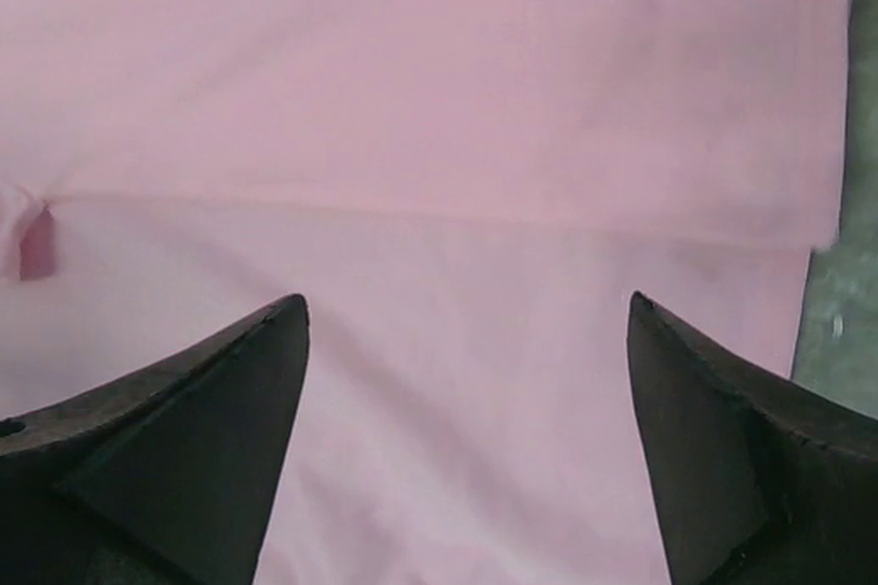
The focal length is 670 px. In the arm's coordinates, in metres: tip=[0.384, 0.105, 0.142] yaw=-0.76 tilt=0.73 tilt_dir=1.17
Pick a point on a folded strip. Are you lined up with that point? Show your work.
Folded strip: at (441, 65)
Where the gripper would land if it went straight down: (575, 214)
Gap right in the image: about -0.056 m
Gap up in the image: about 0.060 m
Image right, in the arm's axes = (cos(yaw), sin(yaw)) = (cos(-0.76), sin(-0.76)) = (0.725, -0.689)
Image up, in the arm's axes = (-sin(yaw), cos(yaw)) = (0.689, 0.725)
Move = gap right * image right + gap up * image up = -0.056 * (0.725, -0.689) + 0.060 * (0.689, 0.725) = (0.001, 0.082) m
Target = tip + move = (0.384, 0.105) + (0.001, 0.082) = (0.385, 0.187) m
Distance to move = sqrt(0.001^2 + 0.082^2) = 0.082 m
Lined up (within 0.02 m)? 0.082 >= 0.02, so no
